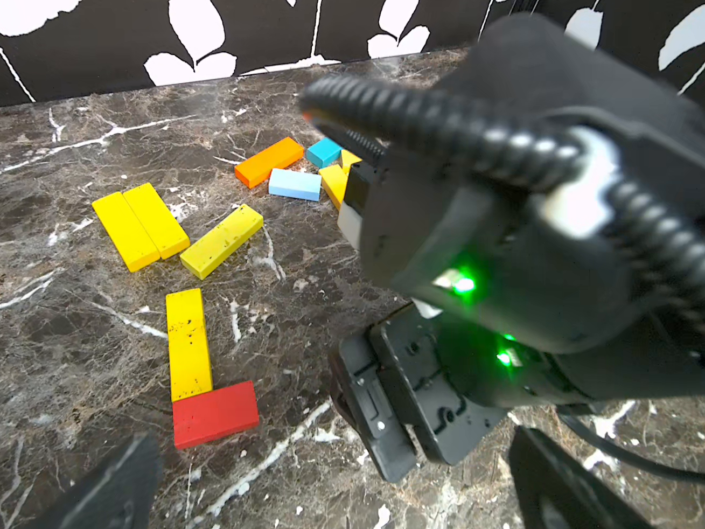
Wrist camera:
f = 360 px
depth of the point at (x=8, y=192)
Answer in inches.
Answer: Approximately 14.2 in.
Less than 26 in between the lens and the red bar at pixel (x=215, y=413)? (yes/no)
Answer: Yes.
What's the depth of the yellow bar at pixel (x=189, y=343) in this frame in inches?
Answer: Approximately 11.6 in.
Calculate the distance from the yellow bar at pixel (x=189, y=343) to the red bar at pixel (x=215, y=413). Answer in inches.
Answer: Approximately 2.3 in.
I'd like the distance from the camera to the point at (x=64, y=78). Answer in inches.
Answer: Approximately 18.5 in.
